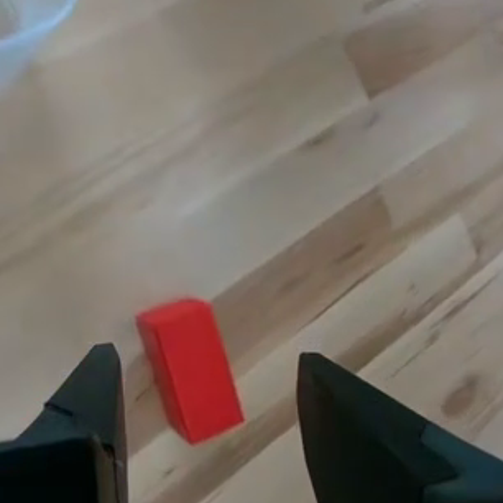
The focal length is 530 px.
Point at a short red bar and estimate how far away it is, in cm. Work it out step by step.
Location: (189, 369)
Edge pixels: (170, 302), (212, 437)
Size in pixels = √((212 - 170)² + (437 - 302)²) = 141 px
True size ≈ 6.6 cm
Depth = focal length · true size / size in pixels = 530 · 6.6 / 141 = 24.8 cm
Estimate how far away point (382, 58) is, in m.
0.307
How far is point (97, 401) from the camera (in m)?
0.076
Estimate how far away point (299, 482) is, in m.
0.304
